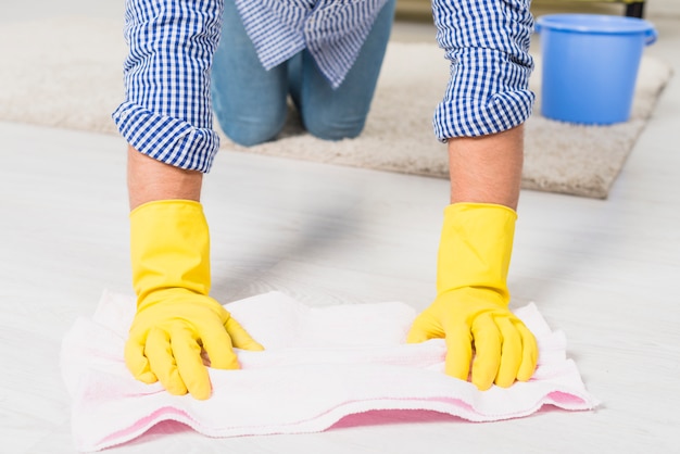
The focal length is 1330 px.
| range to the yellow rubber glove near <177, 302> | 1.71 metres |
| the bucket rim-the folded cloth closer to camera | The folded cloth |
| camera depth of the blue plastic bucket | 2.94 metres |
